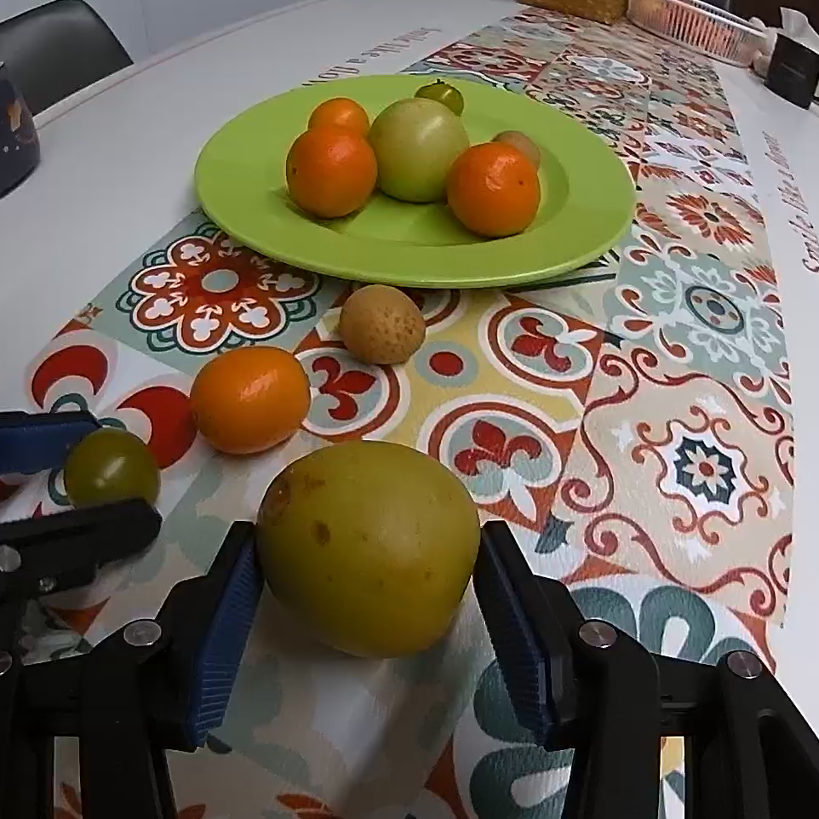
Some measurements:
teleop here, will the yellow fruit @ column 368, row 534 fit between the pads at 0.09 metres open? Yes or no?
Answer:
Yes
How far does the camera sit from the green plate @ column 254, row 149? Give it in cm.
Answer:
25.4 centimetres
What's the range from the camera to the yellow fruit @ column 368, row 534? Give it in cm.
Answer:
9.3 centimetres
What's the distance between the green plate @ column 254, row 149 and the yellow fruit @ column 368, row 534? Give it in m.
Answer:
0.232 metres
